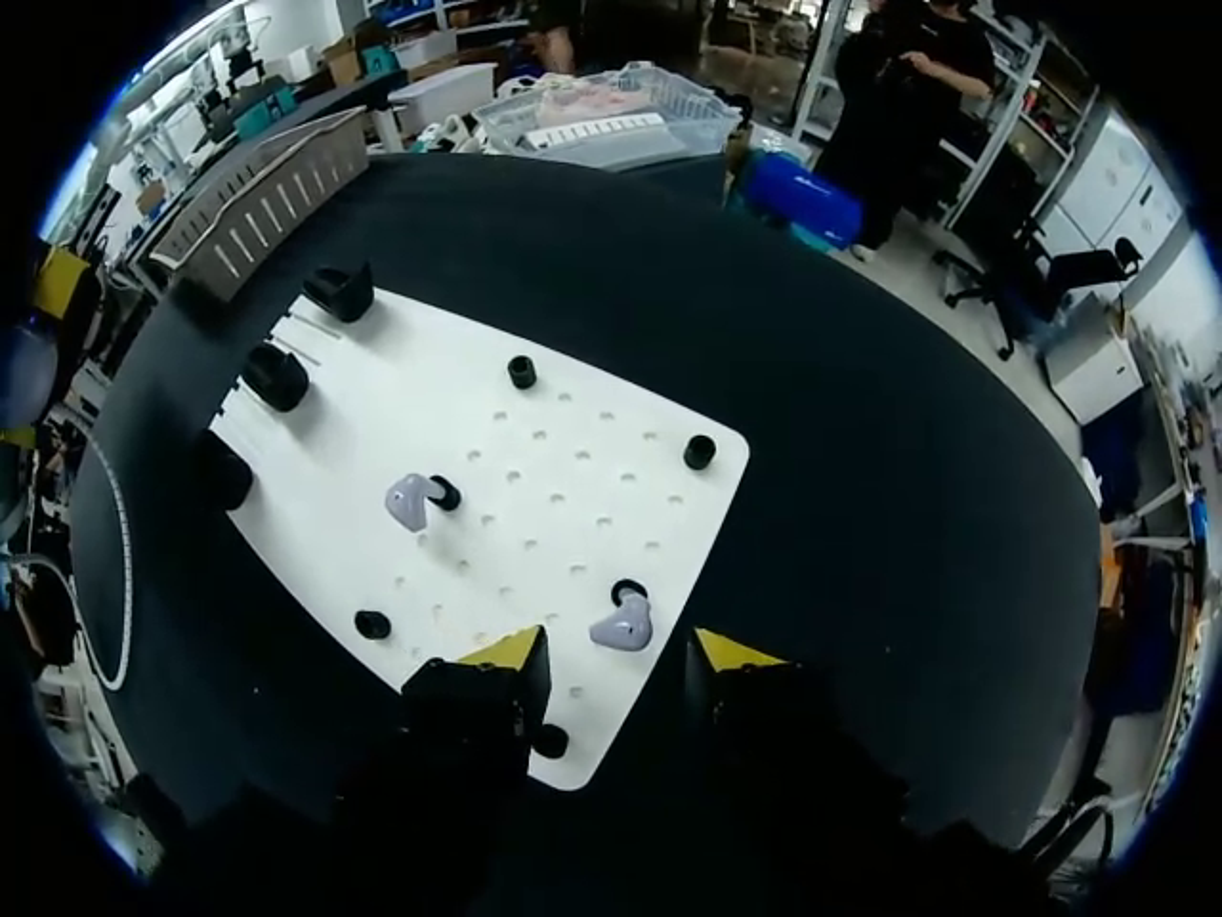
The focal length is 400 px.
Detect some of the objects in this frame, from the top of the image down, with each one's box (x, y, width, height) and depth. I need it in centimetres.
blue plastic container: [741, 153, 120, 95]; 81.6 cm
white perforated board: [212, 290, 536, 499]; 15.4 cm
black cylindrical knob: [508, 355, 29, 35]; 15.6 cm
black cylindrical knob: [684, 436, 32, 34]; 15.1 cm
black cylindrical knob: [355, 609, 36, 31]; 12.3 cm
black cylindrical knob: [531, 724, 38, 36]; 11.4 cm

